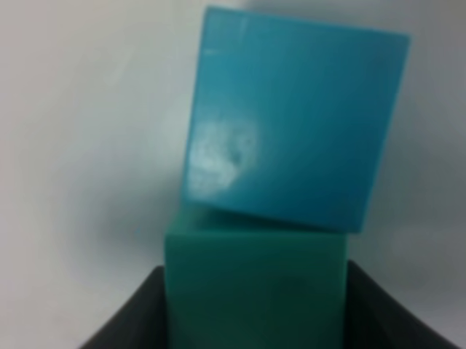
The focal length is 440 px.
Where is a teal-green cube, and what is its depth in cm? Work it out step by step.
Pixel: (253, 283)
Edges: (166, 278), (345, 278)
Span in the image = 345 - 166 = 179 px
Real span: about 4.3 cm
Depth = focal length * real span / span in the image = 440 * 4.3 / 179 = 10.6 cm
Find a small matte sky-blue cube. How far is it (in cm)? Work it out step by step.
Pixel: (295, 94)
Edges: (277, 219), (308, 21)
Span in the image = sqrt((308 - 277)^2 + (219 - 21)^2) = 200 px
Real span: about 4.3 cm
Depth = focal length * real span / span in the image = 440 * 4.3 / 200 = 9.5 cm
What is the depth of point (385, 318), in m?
0.101
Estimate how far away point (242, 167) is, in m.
0.099
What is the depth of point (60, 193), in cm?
14.7
